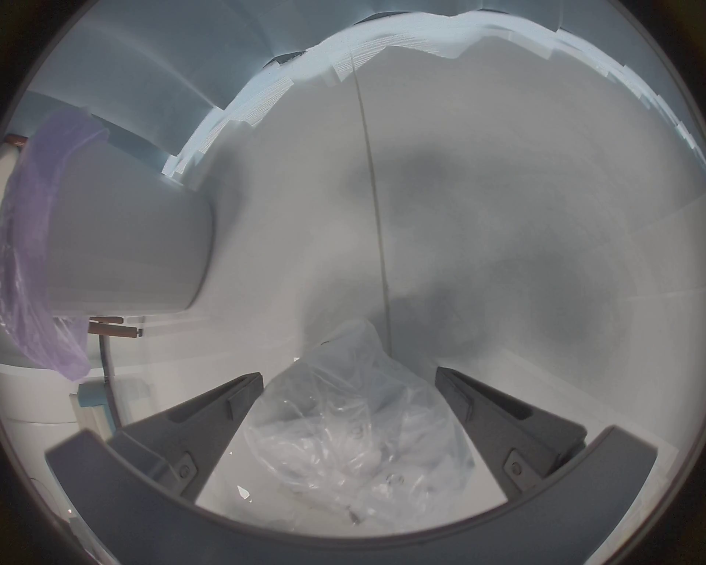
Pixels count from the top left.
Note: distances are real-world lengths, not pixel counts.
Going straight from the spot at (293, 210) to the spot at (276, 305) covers 0.09 m.
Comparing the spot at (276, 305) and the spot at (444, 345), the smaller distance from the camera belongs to the spot at (444, 345).
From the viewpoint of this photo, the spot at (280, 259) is 0.16 m away.
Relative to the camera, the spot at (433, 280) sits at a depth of 0.11 m.
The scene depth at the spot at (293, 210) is 0.17 m.
